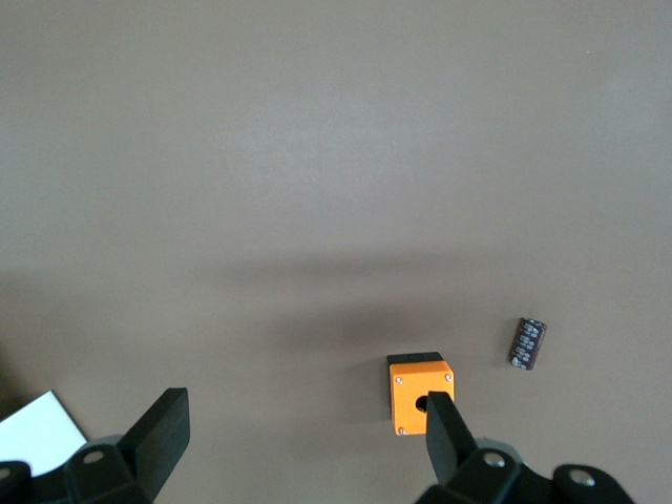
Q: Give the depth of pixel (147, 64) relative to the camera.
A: 48.3 cm
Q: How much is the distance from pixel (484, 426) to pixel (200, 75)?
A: 58.9 cm
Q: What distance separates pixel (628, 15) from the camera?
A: 48.1 cm
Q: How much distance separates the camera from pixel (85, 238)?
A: 51.3 cm
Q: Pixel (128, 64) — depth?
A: 48.3 cm
